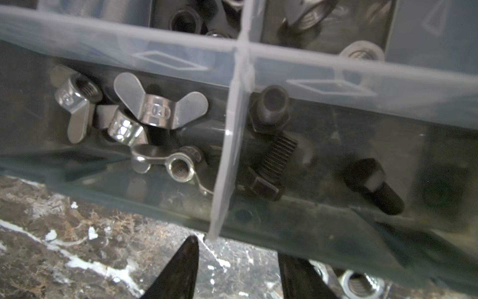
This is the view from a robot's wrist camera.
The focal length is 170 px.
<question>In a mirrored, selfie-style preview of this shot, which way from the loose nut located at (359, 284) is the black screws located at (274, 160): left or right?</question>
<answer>Right</answer>
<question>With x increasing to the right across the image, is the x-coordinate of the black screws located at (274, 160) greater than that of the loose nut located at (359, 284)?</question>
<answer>No</answer>
